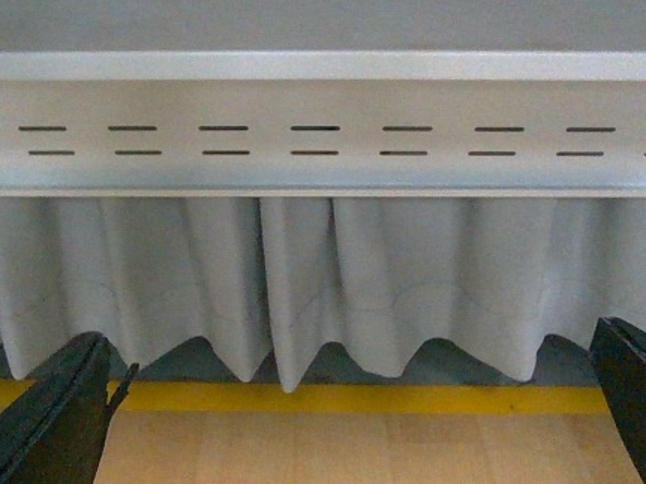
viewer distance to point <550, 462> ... 78.5 cm
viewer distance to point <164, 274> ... 75.6 cm
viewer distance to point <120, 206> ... 67.2 cm
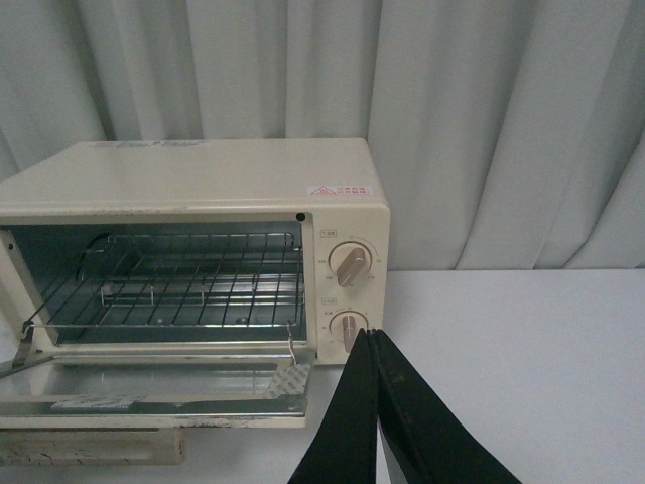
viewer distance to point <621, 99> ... 45.3 cm
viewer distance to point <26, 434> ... 24.7 cm
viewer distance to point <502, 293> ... 55.4 cm
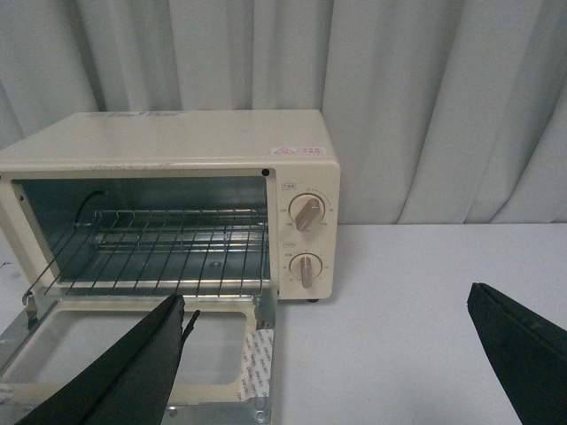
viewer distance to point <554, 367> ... 7.2 cm
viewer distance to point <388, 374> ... 37.0 cm
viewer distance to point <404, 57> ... 46.5 cm
